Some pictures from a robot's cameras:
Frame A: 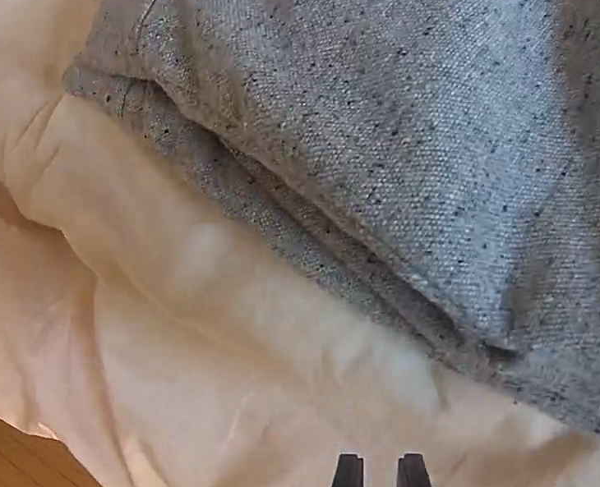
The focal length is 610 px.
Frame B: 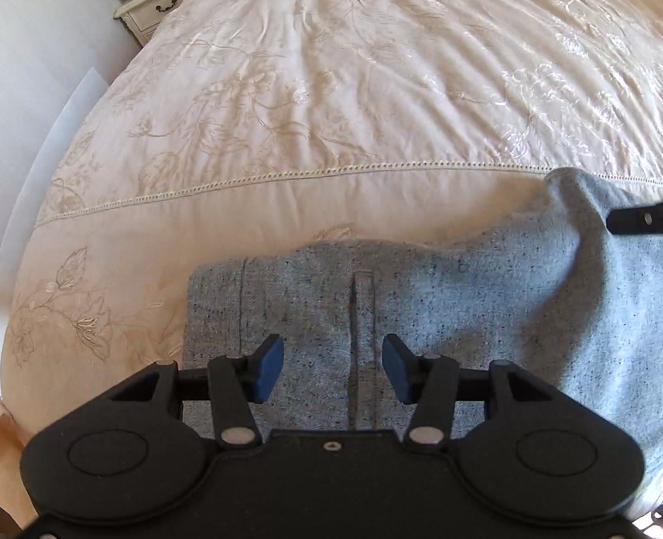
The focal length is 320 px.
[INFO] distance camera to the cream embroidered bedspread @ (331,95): 275 mm.
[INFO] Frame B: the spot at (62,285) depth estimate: 256 mm.
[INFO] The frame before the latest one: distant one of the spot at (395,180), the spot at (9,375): The spot at (9,375).
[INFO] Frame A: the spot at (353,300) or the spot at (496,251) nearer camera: The spot at (496,251).
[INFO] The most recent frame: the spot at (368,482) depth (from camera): 47 mm.
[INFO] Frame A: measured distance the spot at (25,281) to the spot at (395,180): 180 mm.
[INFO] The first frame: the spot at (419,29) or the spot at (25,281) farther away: The spot at (25,281).
